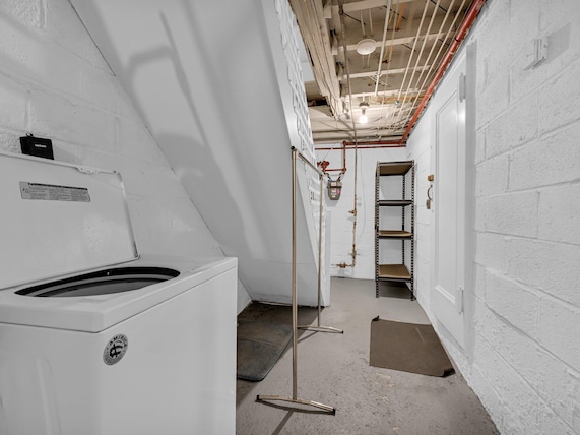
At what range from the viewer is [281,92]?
1241mm

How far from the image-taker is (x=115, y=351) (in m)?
0.46

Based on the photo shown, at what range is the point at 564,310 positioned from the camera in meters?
0.88

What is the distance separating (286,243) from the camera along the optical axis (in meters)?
2.06

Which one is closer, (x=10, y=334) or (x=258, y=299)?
(x=10, y=334)

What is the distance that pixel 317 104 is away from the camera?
9.42 feet

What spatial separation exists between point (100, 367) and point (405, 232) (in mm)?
3619

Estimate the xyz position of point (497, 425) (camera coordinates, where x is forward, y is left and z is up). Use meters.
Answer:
(1.29, -0.93, -0.93)

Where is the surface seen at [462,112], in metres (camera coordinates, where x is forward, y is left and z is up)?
(1.61, -0.97, 0.59)

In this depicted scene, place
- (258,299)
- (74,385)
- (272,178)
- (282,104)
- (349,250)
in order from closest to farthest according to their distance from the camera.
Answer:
1. (74,385)
2. (282,104)
3. (272,178)
4. (258,299)
5. (349,250)

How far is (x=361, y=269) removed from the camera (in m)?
4.11

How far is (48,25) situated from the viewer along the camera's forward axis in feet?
3.24

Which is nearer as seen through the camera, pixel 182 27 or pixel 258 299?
pixel 182 27

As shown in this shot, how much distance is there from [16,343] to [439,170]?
2304mm

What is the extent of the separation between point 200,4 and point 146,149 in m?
0.73

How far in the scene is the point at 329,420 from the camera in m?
1.34

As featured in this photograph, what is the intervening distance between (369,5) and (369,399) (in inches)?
80.8

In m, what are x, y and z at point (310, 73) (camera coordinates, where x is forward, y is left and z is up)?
(2.30, -0.16, 1.16)

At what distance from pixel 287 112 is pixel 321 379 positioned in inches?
58.3

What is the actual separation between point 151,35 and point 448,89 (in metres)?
1.76

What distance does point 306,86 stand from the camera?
2.55 meters

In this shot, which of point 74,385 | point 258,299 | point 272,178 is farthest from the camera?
point 258,299

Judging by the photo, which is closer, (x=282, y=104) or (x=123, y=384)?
(x=123, y=384)
